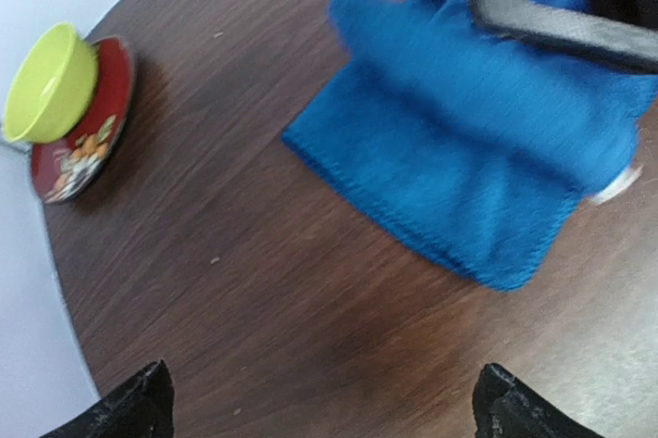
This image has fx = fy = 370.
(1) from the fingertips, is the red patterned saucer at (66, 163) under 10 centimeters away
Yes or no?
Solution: no
